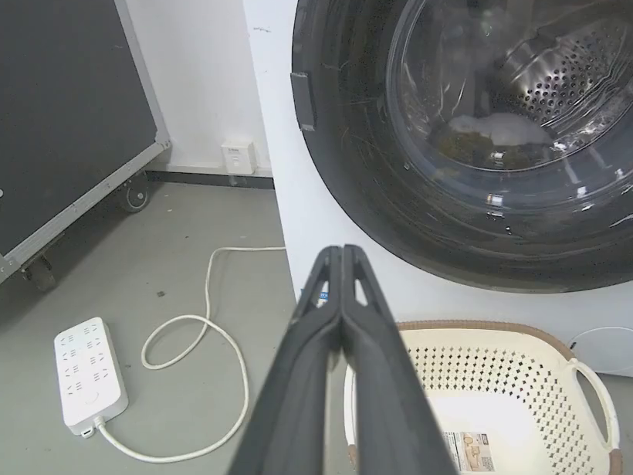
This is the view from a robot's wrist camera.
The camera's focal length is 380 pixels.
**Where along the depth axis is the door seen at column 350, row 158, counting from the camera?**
Approximately 0.440 metres.

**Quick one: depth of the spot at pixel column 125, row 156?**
Approximately 1.087 metres.

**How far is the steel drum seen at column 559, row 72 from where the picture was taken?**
Approximately 0.378 metres.

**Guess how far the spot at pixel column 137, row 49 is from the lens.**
Approximately 1.080 metres.

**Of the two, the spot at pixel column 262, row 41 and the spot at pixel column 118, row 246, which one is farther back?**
The spot at pixel column 118, row 246.

